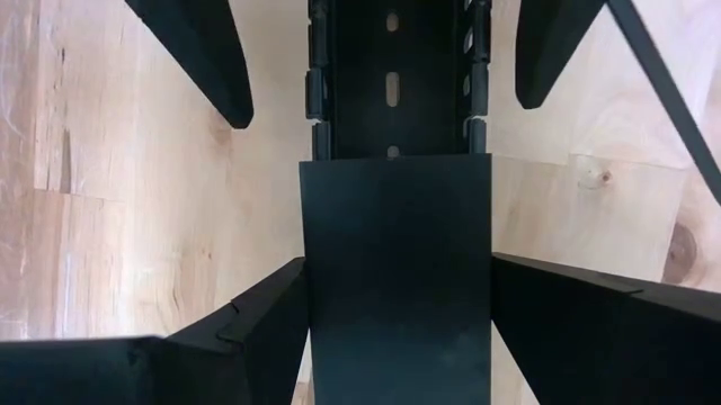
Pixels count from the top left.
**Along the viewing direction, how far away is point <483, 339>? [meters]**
Estimated at 0.098 m.

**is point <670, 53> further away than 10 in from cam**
no

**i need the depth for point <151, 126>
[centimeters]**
Looks like 15.4 cm.

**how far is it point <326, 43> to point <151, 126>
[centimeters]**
Estimated: 9.4 cm.

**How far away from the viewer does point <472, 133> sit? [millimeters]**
Maybe 101 mm.

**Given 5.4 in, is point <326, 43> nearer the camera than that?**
yes

